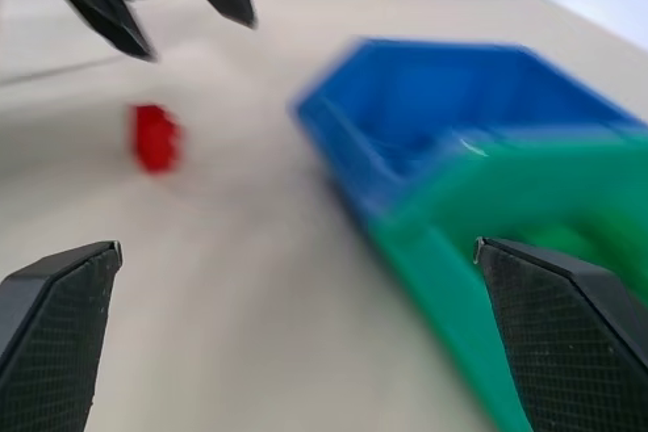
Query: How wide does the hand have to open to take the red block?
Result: 0.030 meters
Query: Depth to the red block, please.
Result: 0.296 meters
